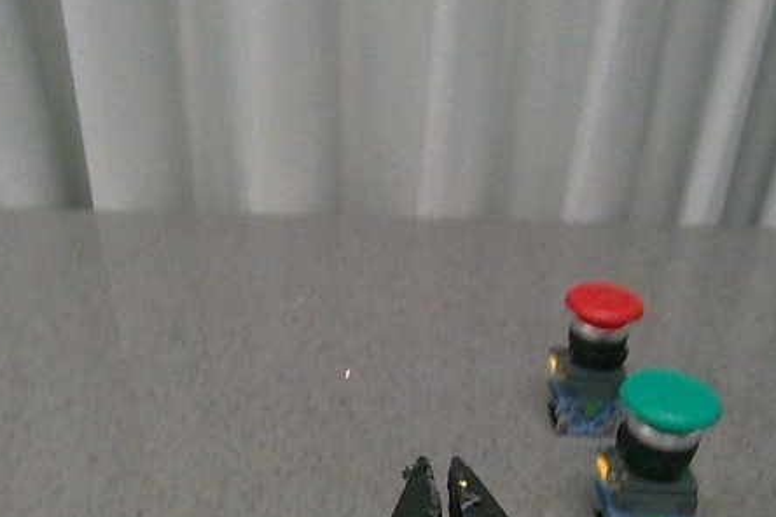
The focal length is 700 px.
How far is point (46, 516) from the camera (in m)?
0.309
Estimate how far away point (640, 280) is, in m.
0.552
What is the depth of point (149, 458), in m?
0.346
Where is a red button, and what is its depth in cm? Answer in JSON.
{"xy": [602, 304], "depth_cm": 34.3}
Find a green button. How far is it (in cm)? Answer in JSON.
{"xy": [675, 404], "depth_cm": 25.9}
